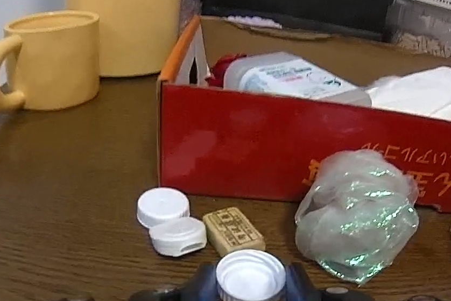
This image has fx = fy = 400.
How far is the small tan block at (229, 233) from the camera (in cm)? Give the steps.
Real size ≈ 2.4 cm
Opposite edges: (209, 240), (254, 226)
Apparent size = √((254 - 209)² + (240 - 226)²) = 47 px
Distance = focal length · real size / apparent size = 400 · 2.4 / 47 = 20.4 cm
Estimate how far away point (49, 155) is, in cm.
26.3
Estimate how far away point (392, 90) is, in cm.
31.3
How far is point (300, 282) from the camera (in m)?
0.127
